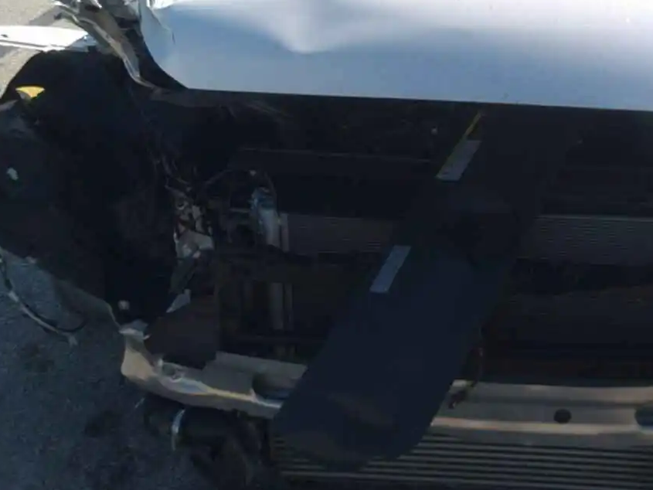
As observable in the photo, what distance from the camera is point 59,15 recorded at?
2.60 metres

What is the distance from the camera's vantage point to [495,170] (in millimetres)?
2476

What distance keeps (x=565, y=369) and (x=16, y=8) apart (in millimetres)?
5808

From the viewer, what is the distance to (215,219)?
2.60 m

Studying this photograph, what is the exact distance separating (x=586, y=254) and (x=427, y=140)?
1.70 feet

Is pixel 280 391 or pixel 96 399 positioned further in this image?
pixel 96 399

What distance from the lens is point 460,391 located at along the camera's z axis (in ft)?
7.56

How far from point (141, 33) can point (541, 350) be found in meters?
1.08

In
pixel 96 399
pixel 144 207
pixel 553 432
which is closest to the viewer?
pixel 553 432

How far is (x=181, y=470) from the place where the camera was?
10.3 feet

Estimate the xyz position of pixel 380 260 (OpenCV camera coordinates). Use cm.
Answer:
(11, 3, 245)

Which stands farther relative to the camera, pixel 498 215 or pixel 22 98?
pixel 22 98

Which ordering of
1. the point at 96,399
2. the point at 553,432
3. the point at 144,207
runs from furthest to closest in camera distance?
the point at 96,399 → the point at 144,207 → the point at 553,432

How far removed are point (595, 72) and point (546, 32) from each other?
0.57 feet

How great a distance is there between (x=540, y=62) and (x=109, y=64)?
114 cm

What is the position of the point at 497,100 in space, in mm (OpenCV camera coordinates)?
(327, -277, 2214)

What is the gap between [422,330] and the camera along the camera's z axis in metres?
2.23

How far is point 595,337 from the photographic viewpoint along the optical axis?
93.9 inches

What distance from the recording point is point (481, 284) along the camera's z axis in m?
2.27

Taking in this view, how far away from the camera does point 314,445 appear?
218 cm

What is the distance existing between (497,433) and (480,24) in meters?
0.83

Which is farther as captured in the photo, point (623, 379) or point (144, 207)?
point (144, 207)

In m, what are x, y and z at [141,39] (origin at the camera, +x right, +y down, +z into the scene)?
(-0.40, -0.45, 2.58)
